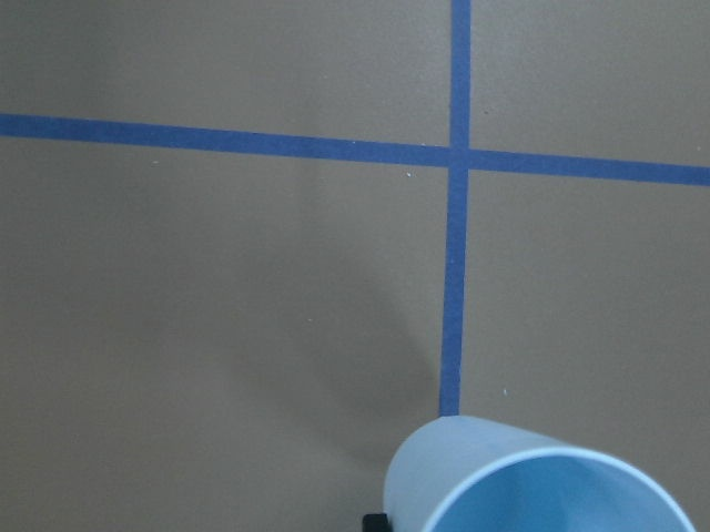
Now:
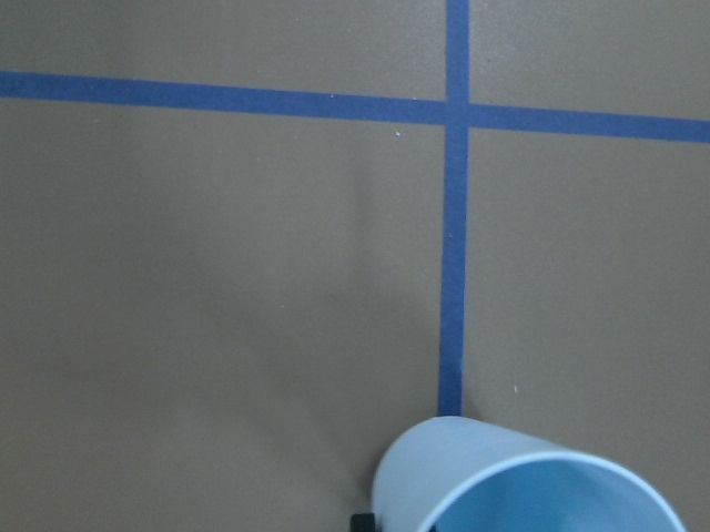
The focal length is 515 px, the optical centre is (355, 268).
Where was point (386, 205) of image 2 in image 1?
[398, 235]
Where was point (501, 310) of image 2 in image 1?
[494, 325]
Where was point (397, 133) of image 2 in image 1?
[408, 174]
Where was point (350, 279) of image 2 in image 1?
[366, 297]
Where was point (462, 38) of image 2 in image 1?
[464, 93]
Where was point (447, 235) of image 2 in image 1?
[449, 261]
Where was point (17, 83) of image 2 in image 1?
[89, 129]
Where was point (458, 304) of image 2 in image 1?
[458, 319]
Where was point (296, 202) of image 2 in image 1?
[322, 231]
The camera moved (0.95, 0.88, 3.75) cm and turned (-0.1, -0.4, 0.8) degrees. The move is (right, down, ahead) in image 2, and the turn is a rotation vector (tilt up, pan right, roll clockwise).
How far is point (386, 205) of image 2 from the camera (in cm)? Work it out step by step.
Same point in image 1: (398, 235)
Lens distortion: small
Without the rotation = (398, 235) rotated by (0.1, 0.4, -0.8) degrees = (401, 233)
Shift in y = 233 - 205 = 28 px
Pixels from centre = 233 - 268 = -35 px
Depth = (focal length * move down - pixels from centre * move ahead) / shift = (515 * 0.88 - (-35) * 3.75) / 28 = (453.2 - (-131.25)) / 28 = 584.45 / 28 = 20.9 cm
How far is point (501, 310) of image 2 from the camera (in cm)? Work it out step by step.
Same point in image 1: (494, 325)
Lens distortion: small
Without the rotation = (494, 325) rotated by (0.1, 0.4, -0.8) degrees = (499, 322)
Shift in y = 322 - 310 = 12 px
Pixels from centre = 322 - 268 = 54 px
Depth = (focal length * move down - pixels from centre * move ahead) / shift = (515 * 0.88 - 54 * 3.75) / 12 = (453.2 - 202.5) / 12 = 250.7 / 12 = 20.9 cm
